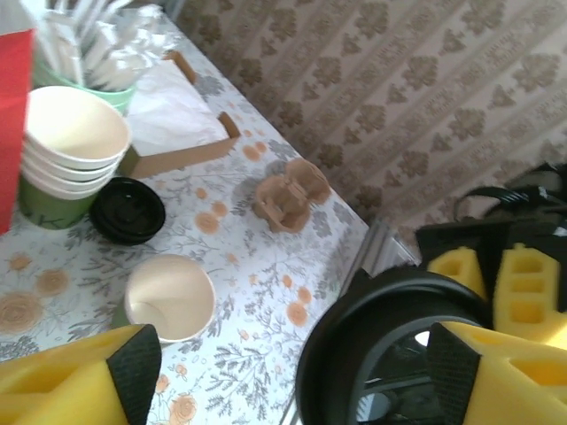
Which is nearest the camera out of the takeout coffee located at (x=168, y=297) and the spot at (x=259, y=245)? The takeout coffee located at (x=168, y=297).
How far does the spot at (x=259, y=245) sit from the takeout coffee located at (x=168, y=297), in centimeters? 20.7 centimeters.
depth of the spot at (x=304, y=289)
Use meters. 0.591 meters.
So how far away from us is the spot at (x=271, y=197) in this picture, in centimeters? 64.5 centimeters.
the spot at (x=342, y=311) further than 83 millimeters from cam Yes.
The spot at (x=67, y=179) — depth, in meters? 0.311 meters.
